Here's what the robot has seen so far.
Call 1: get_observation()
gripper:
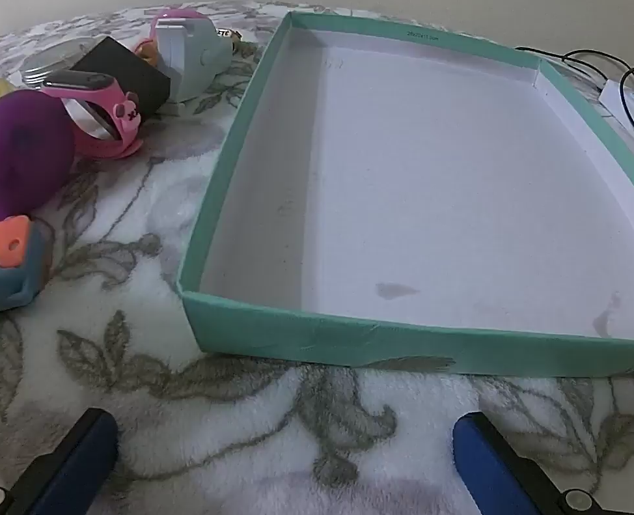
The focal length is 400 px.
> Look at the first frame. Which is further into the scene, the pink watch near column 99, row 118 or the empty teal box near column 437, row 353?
pink watch
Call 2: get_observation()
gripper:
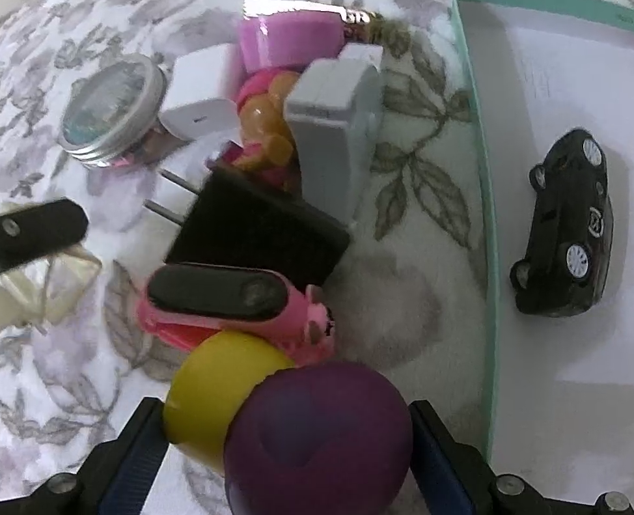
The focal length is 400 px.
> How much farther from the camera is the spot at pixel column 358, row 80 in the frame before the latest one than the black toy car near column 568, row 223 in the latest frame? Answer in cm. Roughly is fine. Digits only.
14
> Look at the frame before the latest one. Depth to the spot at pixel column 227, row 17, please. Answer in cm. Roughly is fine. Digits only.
38
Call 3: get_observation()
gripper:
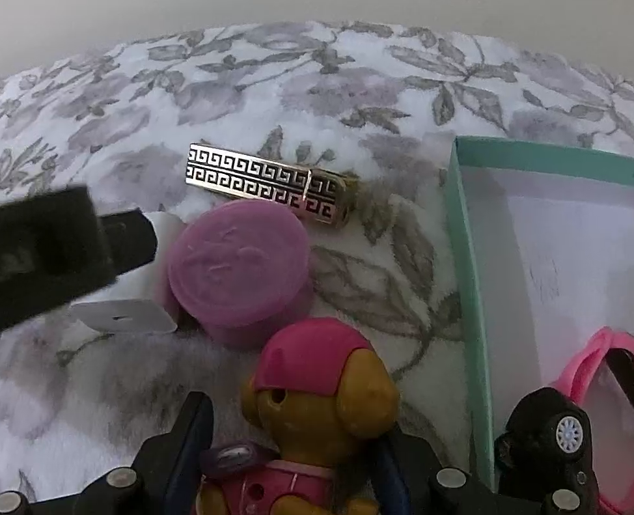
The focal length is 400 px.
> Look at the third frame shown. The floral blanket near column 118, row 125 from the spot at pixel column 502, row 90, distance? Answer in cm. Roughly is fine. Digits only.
25
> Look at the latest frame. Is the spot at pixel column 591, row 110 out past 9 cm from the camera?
Yes.
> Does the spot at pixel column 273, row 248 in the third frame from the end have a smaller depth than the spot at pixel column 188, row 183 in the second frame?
Yes.
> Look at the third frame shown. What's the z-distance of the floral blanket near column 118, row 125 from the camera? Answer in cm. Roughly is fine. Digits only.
24
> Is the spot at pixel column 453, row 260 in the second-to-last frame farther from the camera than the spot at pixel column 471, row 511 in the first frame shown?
Yes.
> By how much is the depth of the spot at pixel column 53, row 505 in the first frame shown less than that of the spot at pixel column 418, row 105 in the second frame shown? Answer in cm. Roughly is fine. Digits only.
12
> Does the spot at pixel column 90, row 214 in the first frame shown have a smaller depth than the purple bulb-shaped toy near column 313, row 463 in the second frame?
No.
